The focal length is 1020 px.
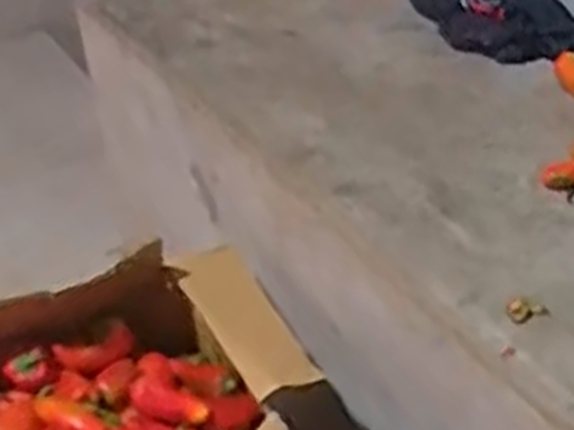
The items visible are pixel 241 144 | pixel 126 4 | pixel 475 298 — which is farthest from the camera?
pixel 126 4

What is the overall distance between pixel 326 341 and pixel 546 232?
268 millimetres

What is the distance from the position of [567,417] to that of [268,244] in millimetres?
474

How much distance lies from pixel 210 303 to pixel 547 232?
1.189 feet

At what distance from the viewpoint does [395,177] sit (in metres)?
1.008

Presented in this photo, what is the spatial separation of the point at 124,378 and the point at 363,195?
0.325 m

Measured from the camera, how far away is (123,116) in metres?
1.766

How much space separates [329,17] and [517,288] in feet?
2.356

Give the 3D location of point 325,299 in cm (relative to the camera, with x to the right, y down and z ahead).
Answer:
(4.0, 8.7, 105.1)

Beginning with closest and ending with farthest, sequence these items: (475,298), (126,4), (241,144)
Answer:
(475,298) → (241,144) → (126,4)

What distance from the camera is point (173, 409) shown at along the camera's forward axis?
3.369ft

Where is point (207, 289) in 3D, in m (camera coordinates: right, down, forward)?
(-0.083, 0.079, 1.082)

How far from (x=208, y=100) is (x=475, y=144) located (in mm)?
300

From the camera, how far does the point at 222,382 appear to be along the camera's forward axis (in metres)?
1.077

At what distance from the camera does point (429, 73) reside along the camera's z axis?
1227 mm

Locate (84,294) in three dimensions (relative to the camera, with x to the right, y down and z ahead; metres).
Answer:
(-0.208, 0.081, 1.071)

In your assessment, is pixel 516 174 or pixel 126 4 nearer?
pixel 516 174

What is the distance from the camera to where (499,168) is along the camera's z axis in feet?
3.271

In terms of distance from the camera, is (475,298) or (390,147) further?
(390,147)

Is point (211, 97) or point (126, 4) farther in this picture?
point (126, 4)

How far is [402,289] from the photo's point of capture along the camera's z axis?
2.826 ft

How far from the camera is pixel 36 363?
3.558ft

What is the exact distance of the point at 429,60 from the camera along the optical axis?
1.265m
